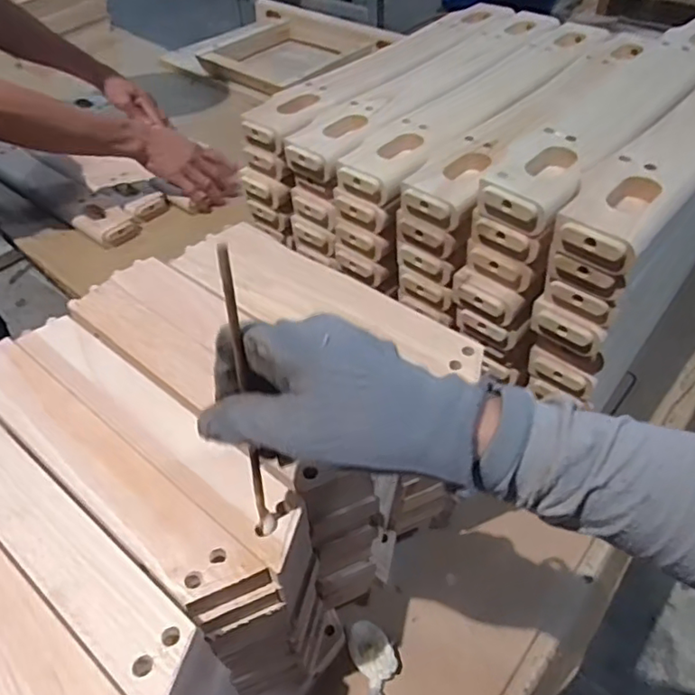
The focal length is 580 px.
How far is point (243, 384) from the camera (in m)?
0.29
